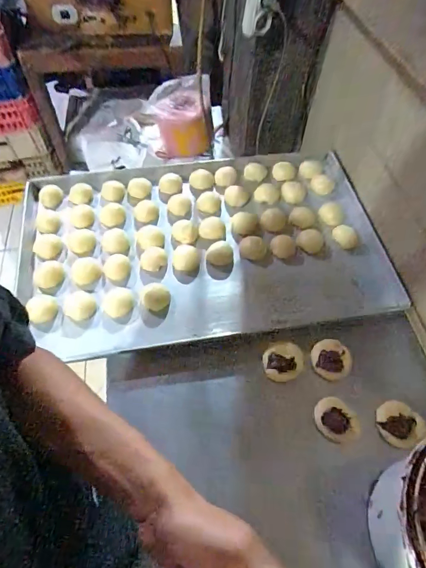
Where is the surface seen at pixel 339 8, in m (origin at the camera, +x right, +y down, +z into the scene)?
(0.237, -0.517, 0.695)

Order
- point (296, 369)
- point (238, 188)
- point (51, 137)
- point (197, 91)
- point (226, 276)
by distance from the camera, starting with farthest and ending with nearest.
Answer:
1. point (51, 137)
2. point (197, 91)
3. point (238, 188)
4. point (226, 276)
5. point (296, 369)

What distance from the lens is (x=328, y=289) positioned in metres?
0.734

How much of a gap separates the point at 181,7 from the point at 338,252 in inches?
48.35

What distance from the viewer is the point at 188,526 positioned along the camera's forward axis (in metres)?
0.249

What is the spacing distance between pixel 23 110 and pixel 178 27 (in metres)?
0.745

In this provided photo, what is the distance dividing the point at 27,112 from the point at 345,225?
149.4 cm

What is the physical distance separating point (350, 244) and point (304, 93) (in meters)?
0.476

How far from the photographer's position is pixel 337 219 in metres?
0.809

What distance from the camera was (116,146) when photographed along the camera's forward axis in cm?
120.3

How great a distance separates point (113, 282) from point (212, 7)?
90.2 cm

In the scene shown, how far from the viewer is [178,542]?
0.827ft

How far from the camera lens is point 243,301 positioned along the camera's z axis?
71.8 cm

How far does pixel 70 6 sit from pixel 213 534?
172.1 centimetres

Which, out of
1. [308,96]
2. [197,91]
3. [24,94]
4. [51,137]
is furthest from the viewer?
[51,137]

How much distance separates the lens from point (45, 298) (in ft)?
2.281

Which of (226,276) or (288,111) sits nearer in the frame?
(226,276)

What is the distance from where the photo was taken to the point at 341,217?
811 mm

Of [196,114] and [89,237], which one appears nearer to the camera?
[89,237]

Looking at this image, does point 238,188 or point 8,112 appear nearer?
point 238,188

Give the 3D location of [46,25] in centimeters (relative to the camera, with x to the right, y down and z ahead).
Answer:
(-65.9, -102.4, 146.4)

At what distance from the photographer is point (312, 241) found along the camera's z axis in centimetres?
78.8

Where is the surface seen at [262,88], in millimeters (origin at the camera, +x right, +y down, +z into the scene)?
(174, -689, 1306)
